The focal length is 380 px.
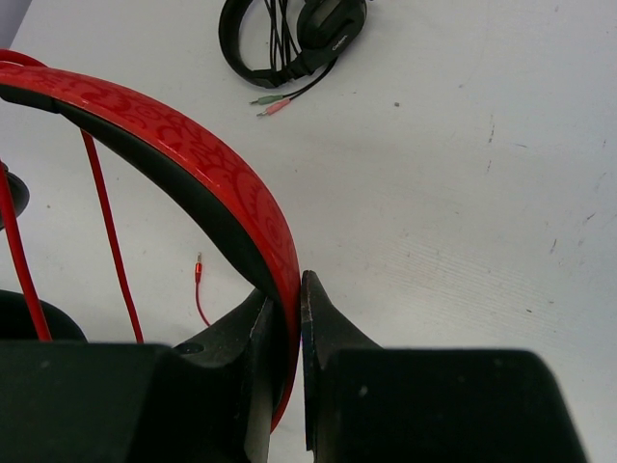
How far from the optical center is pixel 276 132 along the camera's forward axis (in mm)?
488

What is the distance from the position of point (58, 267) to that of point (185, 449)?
1.997 ft

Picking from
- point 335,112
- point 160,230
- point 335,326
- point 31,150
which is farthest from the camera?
point 31,150

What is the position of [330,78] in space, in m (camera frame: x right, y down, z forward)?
(0.027, -0.203, 0.482)

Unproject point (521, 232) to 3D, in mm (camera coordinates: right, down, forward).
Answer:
(218, -4, 385)

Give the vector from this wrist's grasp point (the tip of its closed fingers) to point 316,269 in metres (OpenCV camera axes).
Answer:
(0.015, 0.021, 0.288)

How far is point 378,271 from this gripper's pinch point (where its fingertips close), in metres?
0.28

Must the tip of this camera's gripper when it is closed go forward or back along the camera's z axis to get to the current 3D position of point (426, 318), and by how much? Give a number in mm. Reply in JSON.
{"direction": "forward", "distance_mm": 245}

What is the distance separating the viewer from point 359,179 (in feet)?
1.46

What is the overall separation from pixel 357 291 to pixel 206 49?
41.1 centimetres

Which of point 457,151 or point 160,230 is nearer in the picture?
point 457,151

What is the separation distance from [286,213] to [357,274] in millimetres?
114

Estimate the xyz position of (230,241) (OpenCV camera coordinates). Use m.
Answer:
(-0.021, 0.001, 0.104)

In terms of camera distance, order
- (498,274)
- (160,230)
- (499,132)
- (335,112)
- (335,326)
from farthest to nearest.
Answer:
(160,230)
(335,112)
(499,132)
(498,274)
(335,326)

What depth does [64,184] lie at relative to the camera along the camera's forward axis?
0.57m

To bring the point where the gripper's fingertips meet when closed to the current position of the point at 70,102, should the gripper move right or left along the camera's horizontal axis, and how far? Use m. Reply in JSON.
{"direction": "left", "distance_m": 0.052}

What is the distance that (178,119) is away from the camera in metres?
0.10

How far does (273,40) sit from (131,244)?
0.34 metres

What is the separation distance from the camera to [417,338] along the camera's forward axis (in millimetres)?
393

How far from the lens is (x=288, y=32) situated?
0.49 meters

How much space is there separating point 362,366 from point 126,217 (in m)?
0.56

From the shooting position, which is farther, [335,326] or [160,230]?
[160,230]

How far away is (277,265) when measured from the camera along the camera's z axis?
10.6cm

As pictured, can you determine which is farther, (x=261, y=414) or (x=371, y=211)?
(x=371, y=211)

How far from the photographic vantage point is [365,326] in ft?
1.34

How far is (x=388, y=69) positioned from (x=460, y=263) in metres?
0.25

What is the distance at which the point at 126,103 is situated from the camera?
3.87 inches
